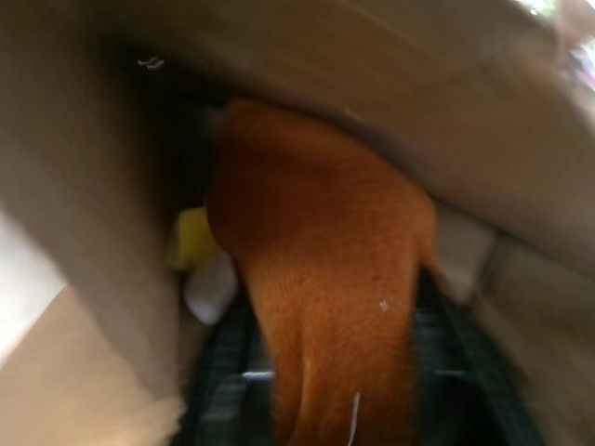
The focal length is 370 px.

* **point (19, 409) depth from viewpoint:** 6.4 centimetres
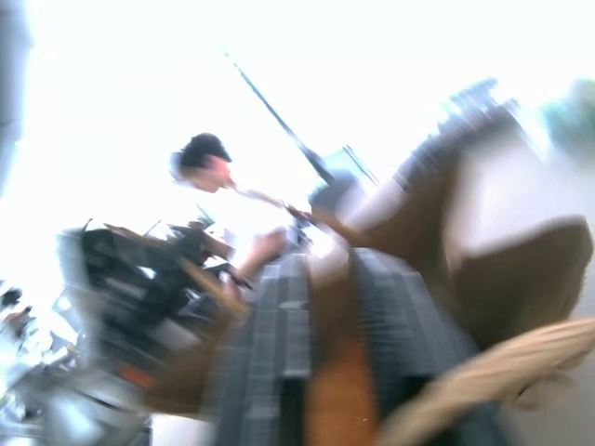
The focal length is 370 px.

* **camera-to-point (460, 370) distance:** 6.4 centimetres
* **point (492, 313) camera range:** 17.7 centimetres
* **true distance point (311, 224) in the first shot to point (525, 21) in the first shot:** 4.8 centimetres
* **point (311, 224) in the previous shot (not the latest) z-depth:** 7.0 centimetres
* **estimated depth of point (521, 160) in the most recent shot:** 44.5 centimetres
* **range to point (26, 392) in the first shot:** 6.8 centimetres
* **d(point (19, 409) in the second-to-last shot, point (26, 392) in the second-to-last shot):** 0.4 centimetres
